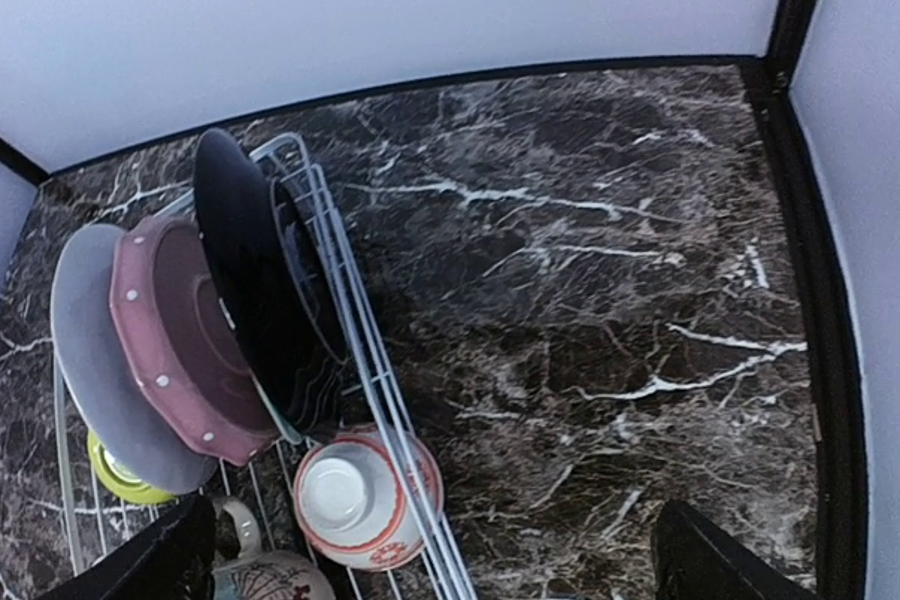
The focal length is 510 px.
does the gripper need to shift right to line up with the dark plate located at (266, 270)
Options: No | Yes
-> No
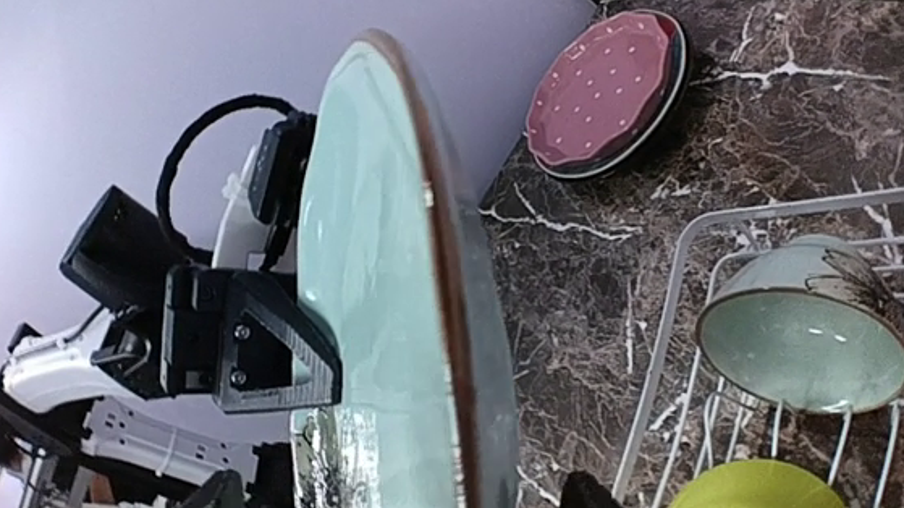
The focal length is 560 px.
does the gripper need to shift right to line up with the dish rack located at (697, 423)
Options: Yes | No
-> Yes
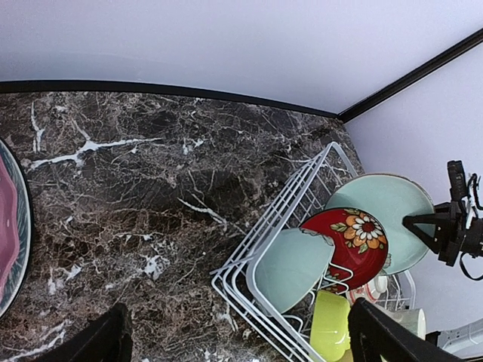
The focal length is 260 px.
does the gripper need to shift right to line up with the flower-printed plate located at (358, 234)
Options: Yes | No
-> Yes
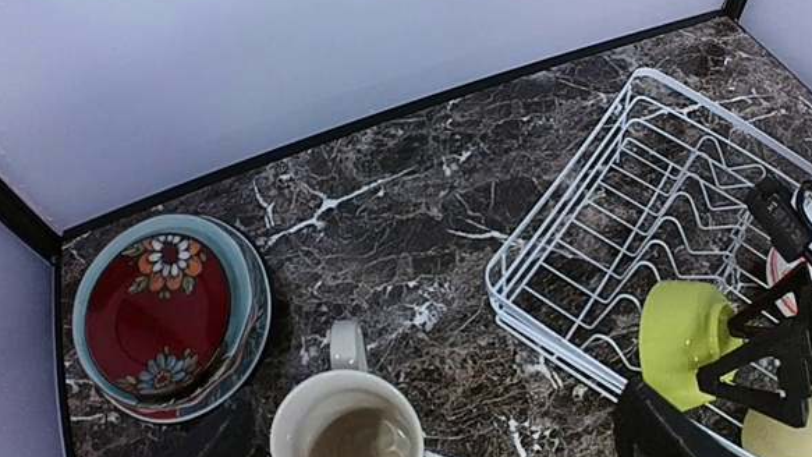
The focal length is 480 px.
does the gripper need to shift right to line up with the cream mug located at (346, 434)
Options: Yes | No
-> No
